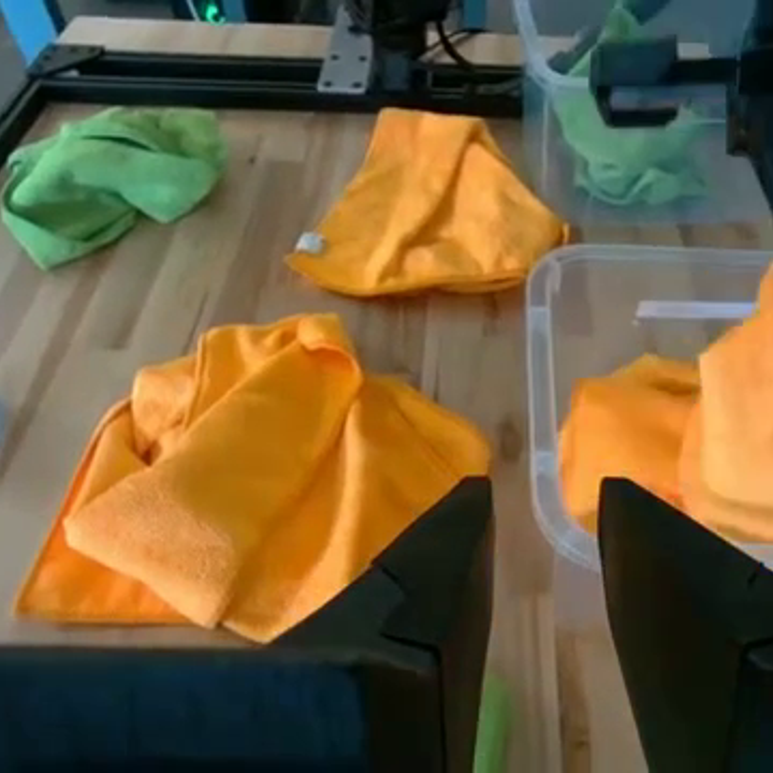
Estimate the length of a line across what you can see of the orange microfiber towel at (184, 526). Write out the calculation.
True size ≈ 22.3 cm
Endpoints: (71, 621), (367, 376)
Apparent size = √((367 - 71)² + (621 - 376)²) = 384 px
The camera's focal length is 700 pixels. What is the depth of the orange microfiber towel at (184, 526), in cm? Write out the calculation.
Depth = focal length × true size / apparent size = 700 × 22.3 / 384 = 40.7 cm
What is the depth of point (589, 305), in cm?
40.1
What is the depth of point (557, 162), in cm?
58.0
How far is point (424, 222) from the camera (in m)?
0.595
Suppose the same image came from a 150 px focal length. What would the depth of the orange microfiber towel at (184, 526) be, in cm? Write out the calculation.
Depth = focal length × true size / apparent size = 150 × 22.3 / 384 = 8.7 cm
